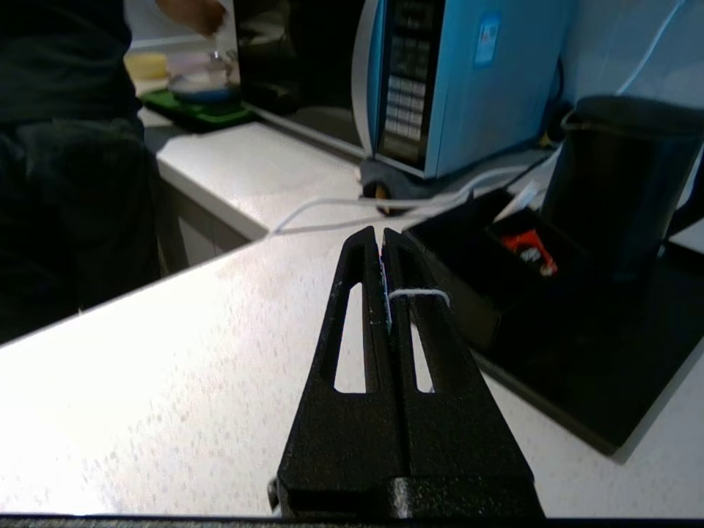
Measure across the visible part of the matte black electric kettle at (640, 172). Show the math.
Actual size ≈ 18.0 cm
Edge pixels: (616, 277), (658, 101)
Apparent size = √((658 − 616)² + (277 − 101)²) = 181 px
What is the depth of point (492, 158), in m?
0.81
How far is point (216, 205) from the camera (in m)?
0.72
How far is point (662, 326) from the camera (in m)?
0.47
